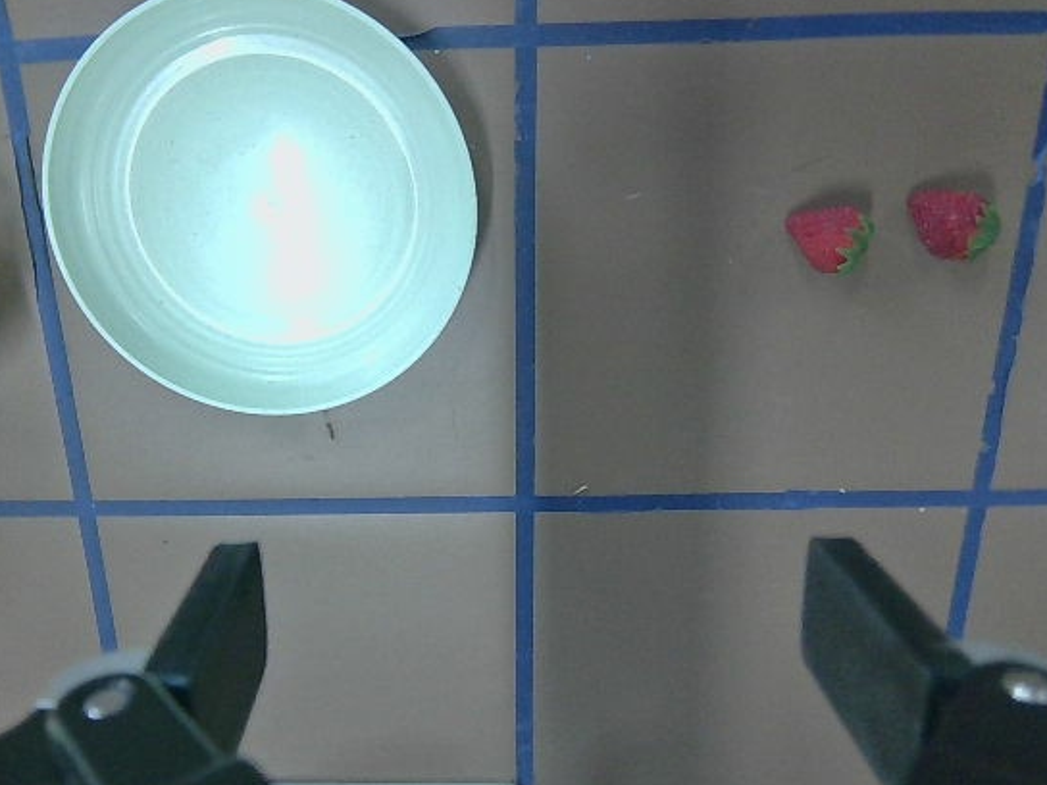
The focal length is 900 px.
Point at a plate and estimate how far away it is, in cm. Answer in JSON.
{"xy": [262, 204], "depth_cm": 42.4}
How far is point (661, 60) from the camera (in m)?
0.404
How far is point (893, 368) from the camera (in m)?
0.451
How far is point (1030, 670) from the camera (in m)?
0.100
